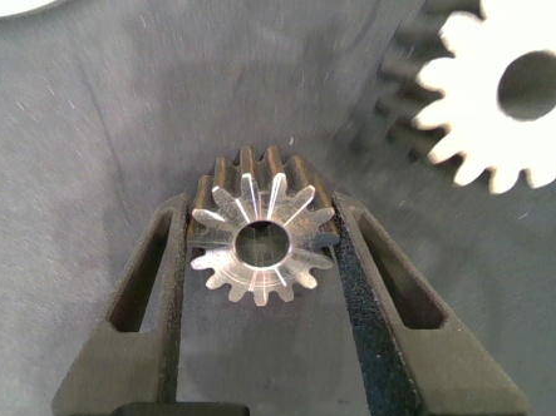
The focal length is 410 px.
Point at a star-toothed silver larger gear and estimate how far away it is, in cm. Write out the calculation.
Pixel: (262, 237)
Opposite edges: (264, 158), (264, 305)
Apparent size = 305 - 158 = 147 px
True size ≈ 4.2 cm
Distance = focal length × true size / apparent size = 410 × 4.2 / 147 = 11.7 cm
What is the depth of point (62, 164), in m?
0.13
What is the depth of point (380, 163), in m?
0.13
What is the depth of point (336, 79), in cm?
11.7
